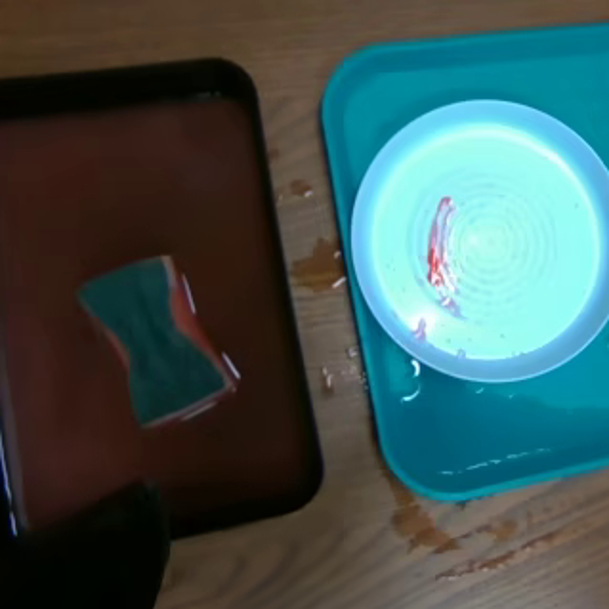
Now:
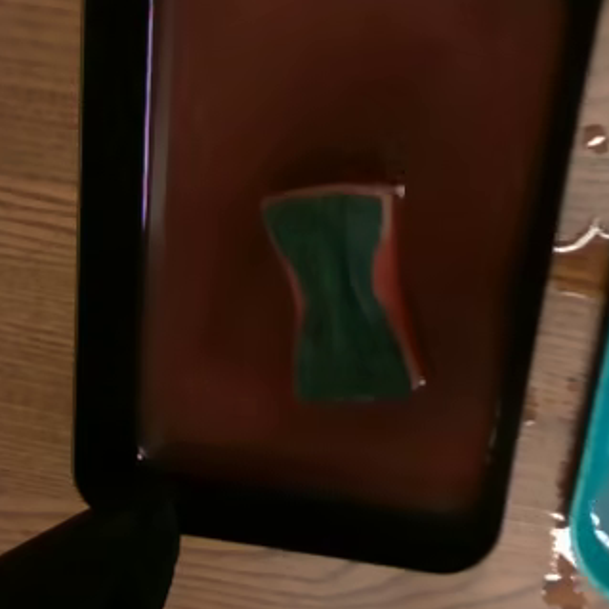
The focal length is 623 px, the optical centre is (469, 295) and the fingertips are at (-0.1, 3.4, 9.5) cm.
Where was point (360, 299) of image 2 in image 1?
[167, 334]
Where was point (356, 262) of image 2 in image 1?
[155, 308]
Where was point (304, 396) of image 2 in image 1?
[146, 419]
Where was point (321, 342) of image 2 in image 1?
[147, 374]
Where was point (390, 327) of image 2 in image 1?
[197, 348]
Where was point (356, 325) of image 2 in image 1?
[170, 353]
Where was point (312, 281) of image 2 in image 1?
[127, 333]
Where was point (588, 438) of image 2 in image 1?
[371, 385]
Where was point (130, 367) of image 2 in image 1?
out of view
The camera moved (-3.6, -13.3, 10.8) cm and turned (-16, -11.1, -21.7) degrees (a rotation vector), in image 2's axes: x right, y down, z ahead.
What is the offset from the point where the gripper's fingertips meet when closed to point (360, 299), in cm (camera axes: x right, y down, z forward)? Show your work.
In image 1: (167, 334)
Lens distortion: small
Without the rotation = (167, 334) rotated by (16, 11.1, 21.7) degrees = (332, 74)
Shift in y = 74 - 299 = -225 px
Pixels from centre = 74 - 295 = -221 px
Depth = (focal length · move down - pixels from centre · move ahead) / shift = (623 · (-13.3) - (-221) · 10.8) / (-225) = (-8285.9 - (-2386.8)) / (-225) = -5899.1 / (-225) = 26.2 cm
Right of the camera = (x - centre x) · depth / focal length = (360 - 469) · 26.2 / 623 = -4.6 cm
Down from the camera = (y - centre y) · depth / focal length = (299 - 295) · 26.2 / 623 = 0.2 cm
From the fingertips = (right, down, depth) - fingertips = (-4.6, 0.2, 26.2) - (-0.1, 3.4, 9.5) = (-4.5, -3.2, 16.7) cm
Would closing now pinch that exact spot? no
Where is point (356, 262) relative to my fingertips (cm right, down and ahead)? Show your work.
In image 1: (155, 308)
Lens distortion: small
Without the rotation = (155, 308) rotated by (16, 11.1, 21.7) degrees = (329, 45)
Shift in y = 45 - 262 = -217 px
Pixels from centre = 45 - 295 = -250 px
Depth = (focal length · move down - pixels from centre · move ahead) / shift = (623 · (-13.3) - (-250) · 10.8) / (-217) = (-8285.9 - (-2700)) / (-217) = -5585.9 / (-217) = 25.7 cm
Right of the camera = (x - centre x) · depth / focal length = (356 - 469) · 25.7 / 623 = -4.7 cm
Down from the camera = (y - centre y) · depth / focal length = (262 - 295) · 25.7 / 623 = -1.4 cm
From the fingertips = (right, down, depth) - fingertips = (-4.7, -1.4, 25.7) - (-0.1, 3.4, 9.5) = (-4.6, -4.8, 16.2) cm
Would closing now pinch that exact spot? no
